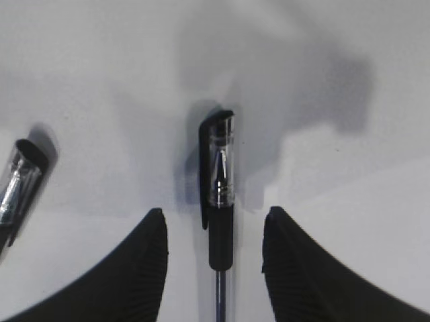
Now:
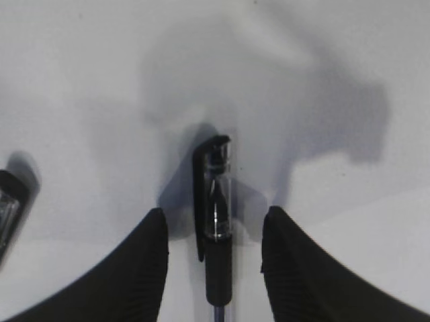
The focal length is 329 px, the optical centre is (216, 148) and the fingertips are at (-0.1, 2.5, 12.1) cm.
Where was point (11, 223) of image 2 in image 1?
[31, 191]
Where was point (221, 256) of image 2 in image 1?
[223, 224]
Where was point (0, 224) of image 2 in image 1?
[21, 190]
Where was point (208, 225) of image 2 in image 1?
[212, 194]
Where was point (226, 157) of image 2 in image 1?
[230, 130]
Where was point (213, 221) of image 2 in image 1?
[217, 190]
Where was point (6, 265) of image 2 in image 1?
[23, 231]
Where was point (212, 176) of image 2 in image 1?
[217, 148]
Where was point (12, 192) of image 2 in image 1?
[34, 160]
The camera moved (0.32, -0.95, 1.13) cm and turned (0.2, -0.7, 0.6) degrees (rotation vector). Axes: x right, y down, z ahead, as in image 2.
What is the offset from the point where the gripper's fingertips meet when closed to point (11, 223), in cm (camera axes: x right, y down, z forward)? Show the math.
Same point in image 1: (31, 191)
Lens distortion: small
Without the rotation = (31, 191) rotated by (-0.2, 0.7, -0.6) degrees = (37, 194)
Shift in y = 194 - 223 = -29 px
Pixels from centre = 194 - 148 = 46 px
Depth = (focal length * move down - pixels from centre * move ahead) / shift = (329 * (-0.95) - 46 * 1.13) / (-29) = (-312.55 - 51.98) / (-29) = -364.53 / (-29) = 12.6 cm
Right of the camera = (x - centre x) * depth / focal length = (11 - 216) * 12.6 / 329 = -7.9 cm
Down from the camera = (y - centre y) * depth / focal length = (223 - 148) * 12.6 / 329 = 2.9 cm
From the fingertips = (right, down, depth) - fingertips = (-7.9, 2.9, 12.6) - (-0.1, 2.5, 12.1) = (-7.8, 0.4, 0.5) cm
Would the fingertips close on that exact spot? no
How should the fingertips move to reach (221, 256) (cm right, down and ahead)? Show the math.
Same point in image 1: (223, 224)
Lens distortion: small
Without the rotation = (223, 224) rotated by (-0.2, 0.7, -0.6) degrees = (228, 225)
Shift in y = 225 - 256 = -31 px
Pixels from centre = 225 - 148 = 77 px
Depth = (focal length * move down - pixels from centre * move ahead) / shift = (329 * (-0.95) - 77 * 1.13) / (-31) = (-312.55 - 87.01) / (-31) = -399.56 / (-31) = 12.9 cm
Right of the camera = (x - centre x) * depth / focal length = (221 - 216) * 12.9 / 329 = 0.2 cm
Down from the camera = (y - centre y) * depth / focal length = (256 - 148) * 12.9 / 329 = 4.2 cm
From the fingertips = (right, down, depth) - fingertips = (0.2, 4.2, 12.9) - (-0.1, 2.5, 12.1) = (0.3, 1.7, 0.8) cm
Would the fingertips close on that exact spot? no
